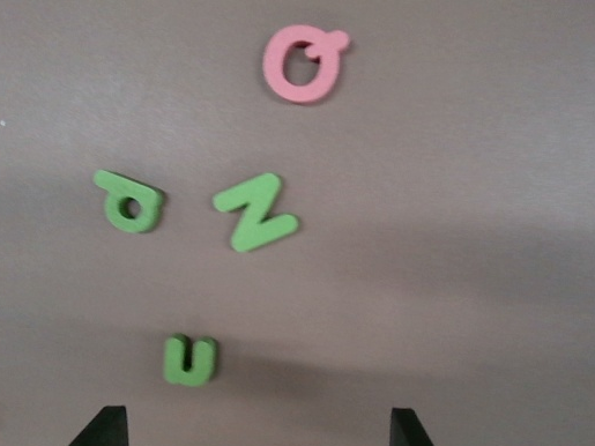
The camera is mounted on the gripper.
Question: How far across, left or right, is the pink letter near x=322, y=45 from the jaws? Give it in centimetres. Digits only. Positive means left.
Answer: -2.6

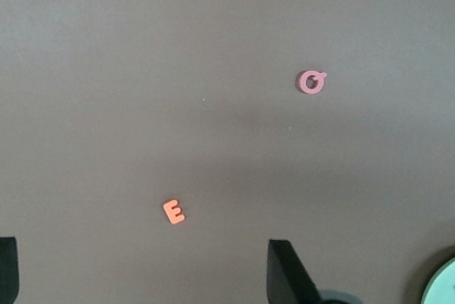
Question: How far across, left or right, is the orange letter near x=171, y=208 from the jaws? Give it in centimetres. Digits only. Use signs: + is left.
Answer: -1.3

